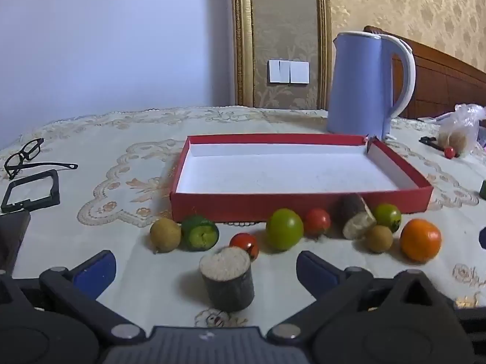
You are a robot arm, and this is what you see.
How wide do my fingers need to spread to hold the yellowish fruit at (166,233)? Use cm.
2.7 centimeters.
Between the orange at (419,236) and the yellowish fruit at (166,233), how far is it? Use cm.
22.7 centimeters.
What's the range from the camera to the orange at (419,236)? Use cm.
18.7 centimeters.
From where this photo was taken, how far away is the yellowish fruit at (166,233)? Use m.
0.228 meters.
